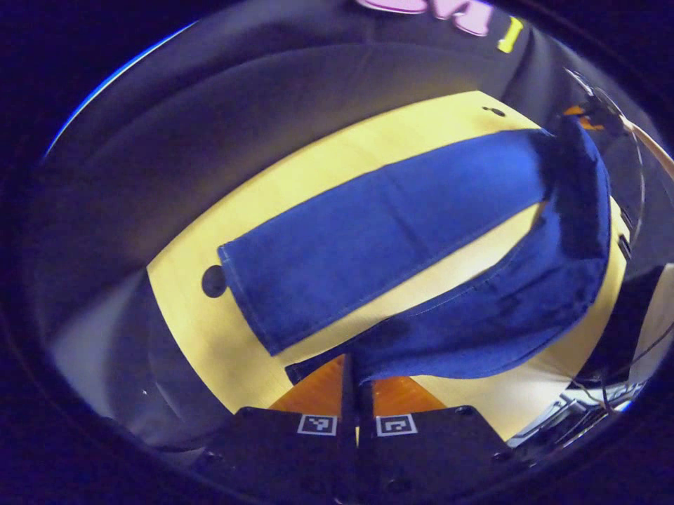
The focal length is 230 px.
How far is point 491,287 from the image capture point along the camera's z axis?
156 mm

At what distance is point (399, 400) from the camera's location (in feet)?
0.24

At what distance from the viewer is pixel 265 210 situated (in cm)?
19.6

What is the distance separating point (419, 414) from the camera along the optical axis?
57mm

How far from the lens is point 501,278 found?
154mm

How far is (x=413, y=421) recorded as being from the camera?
53 millimetres

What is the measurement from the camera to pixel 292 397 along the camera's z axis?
0.255 feet

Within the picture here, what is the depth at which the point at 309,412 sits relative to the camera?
0.07 meters

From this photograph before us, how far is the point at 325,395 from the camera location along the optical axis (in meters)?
0.08

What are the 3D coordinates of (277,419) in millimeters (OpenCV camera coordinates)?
(-22, 64, 55)
